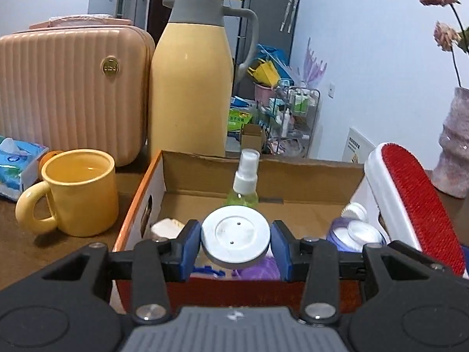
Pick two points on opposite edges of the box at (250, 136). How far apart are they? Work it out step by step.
True span ≈ 19.5 cm
Edge pixels: (240, 136), (265, 138)
Apparent span = √((265 - 240)² + (138 - 136)²) = 25 px
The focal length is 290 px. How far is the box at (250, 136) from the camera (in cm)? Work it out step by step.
Depth = focal length · true span / apparent span = 290 · 19.5 / 25 = 226.2 cm
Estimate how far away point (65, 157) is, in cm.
33.9
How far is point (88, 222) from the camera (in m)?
0.306
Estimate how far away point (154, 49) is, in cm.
45.9
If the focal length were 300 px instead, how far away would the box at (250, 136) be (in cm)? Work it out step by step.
Depth = focal length · true span / apparent span = 300 · 19.5 / 25 = 234.0 cm
